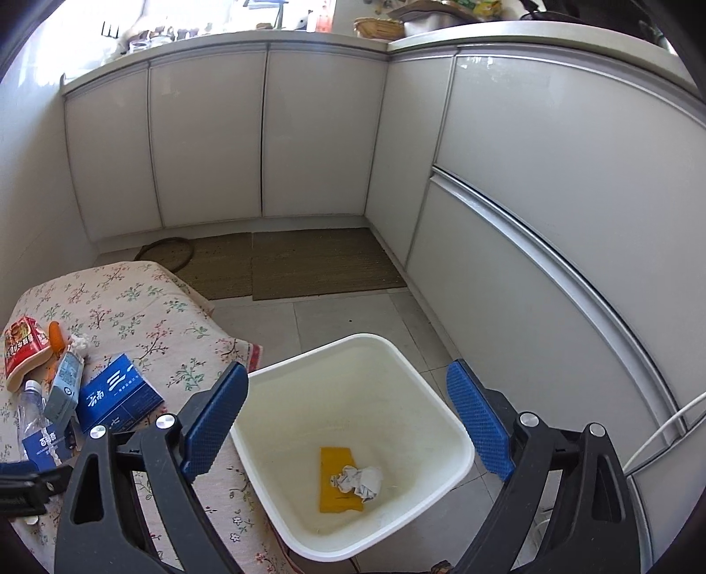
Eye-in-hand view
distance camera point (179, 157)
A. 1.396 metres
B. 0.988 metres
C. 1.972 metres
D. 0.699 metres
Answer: D.
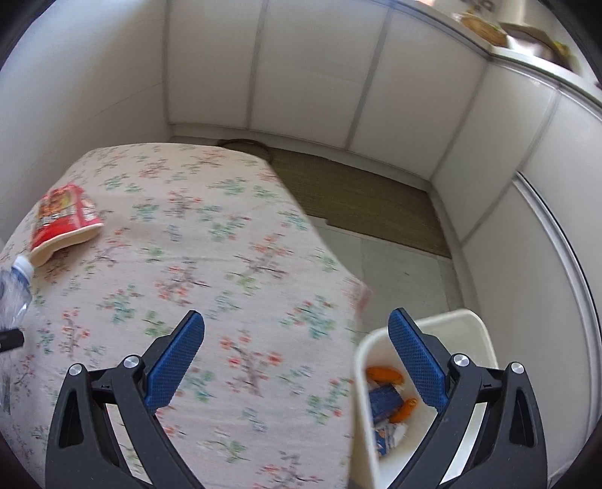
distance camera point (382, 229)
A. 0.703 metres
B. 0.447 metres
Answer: A.
